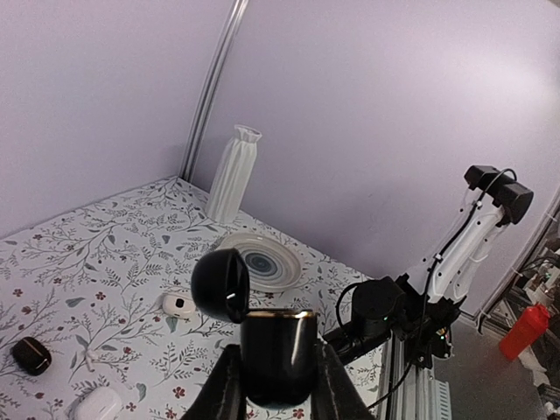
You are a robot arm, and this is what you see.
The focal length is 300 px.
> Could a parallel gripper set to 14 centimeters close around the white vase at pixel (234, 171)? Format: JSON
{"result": true}
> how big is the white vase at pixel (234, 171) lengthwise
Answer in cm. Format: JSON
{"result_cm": 24}
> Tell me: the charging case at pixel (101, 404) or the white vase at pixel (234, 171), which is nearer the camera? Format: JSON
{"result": "charging case"}
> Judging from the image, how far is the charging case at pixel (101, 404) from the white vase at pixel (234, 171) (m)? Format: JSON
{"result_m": 0.54}
